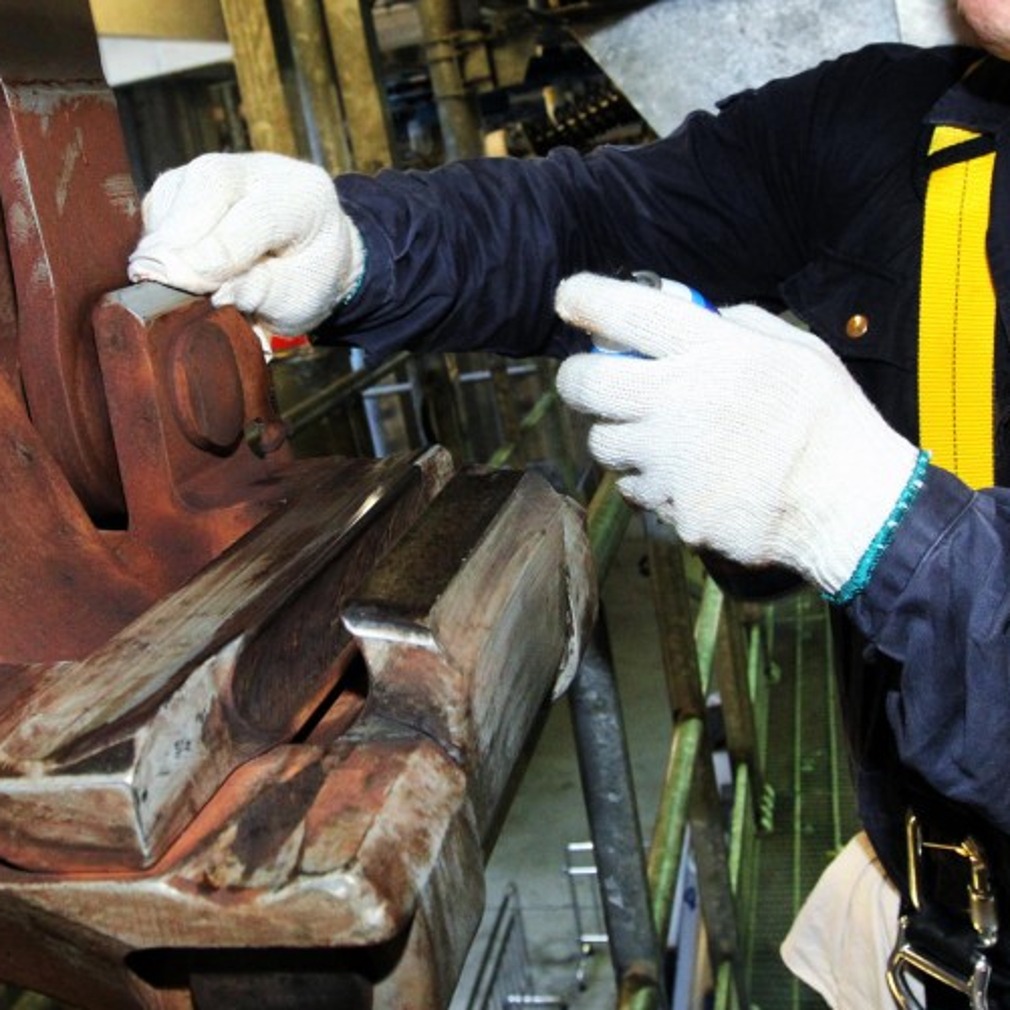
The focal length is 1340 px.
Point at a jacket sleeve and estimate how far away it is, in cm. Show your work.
Location: (627, 212)
Endpoints: (325, 323), (960, 65)
Size in pixels = sqrt((960 - 325)^2 + (323 - 65)^2) = 685 px
Physical size: about 39.9 cm
Distance = focal length * physical size / size in pixels = 1340 * 39.9 / 685 = 78.1 cm
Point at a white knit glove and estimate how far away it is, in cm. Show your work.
Location: (736, 430)
Endpoints: (555, 303), (884, 533)
Size in pixels = sqrt((884 - 555)^2 + (533 - 303)^2) = 401 px
Physical size: about 15.5 cm
Distance = focal length * physical size / size in pixels = 1340 * 15.5 / 401 = 51.8 cm
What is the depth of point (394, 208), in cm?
70.8
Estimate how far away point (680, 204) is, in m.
0.809
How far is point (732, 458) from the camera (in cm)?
51.6
